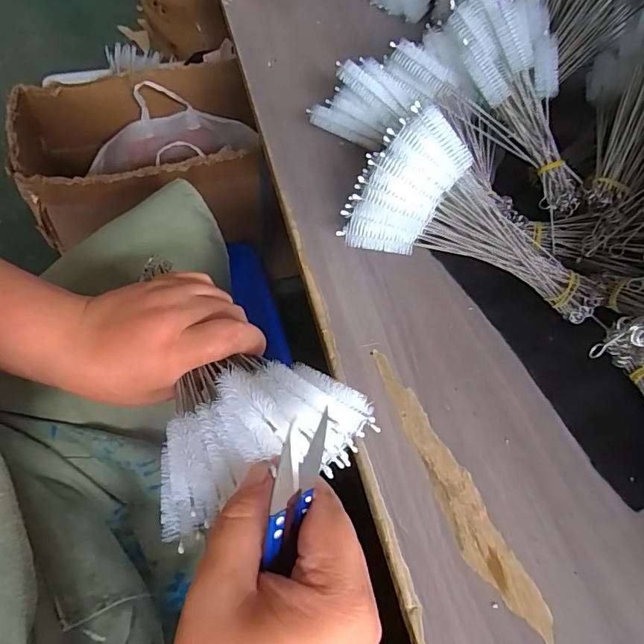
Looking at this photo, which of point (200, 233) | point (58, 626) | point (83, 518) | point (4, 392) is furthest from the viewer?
point (200, 233)

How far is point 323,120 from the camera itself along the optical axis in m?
0.462

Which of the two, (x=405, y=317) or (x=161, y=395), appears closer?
(x=161, y=395)

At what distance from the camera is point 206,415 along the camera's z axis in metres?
0.256

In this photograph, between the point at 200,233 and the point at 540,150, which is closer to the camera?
the point at 540,150

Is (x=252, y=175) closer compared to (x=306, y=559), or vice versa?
(x=306, y=559)

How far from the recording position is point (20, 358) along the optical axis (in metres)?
0.281

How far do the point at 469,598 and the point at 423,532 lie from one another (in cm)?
4.0

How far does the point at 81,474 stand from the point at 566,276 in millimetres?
407

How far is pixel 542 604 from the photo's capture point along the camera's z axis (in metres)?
0.263

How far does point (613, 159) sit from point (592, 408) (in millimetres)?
204

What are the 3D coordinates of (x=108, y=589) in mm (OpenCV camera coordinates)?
(-138, 173, 299)

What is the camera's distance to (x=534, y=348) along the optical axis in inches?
14.34

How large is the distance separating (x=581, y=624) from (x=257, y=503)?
204 millimetres

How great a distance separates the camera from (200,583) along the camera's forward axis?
0.181 meters

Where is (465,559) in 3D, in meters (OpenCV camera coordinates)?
(0.085, 0.140, 0.273)

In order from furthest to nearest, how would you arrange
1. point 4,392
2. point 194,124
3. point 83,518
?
point 194,124 → point 4,392 → point 83,518

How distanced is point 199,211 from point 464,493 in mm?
357

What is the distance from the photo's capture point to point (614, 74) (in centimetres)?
43.0

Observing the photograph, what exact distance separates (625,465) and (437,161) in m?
0.244

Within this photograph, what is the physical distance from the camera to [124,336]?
27.6 cm

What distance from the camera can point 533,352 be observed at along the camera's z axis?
1.186 ft

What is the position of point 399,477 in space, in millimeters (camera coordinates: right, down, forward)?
(50, 101, 300)
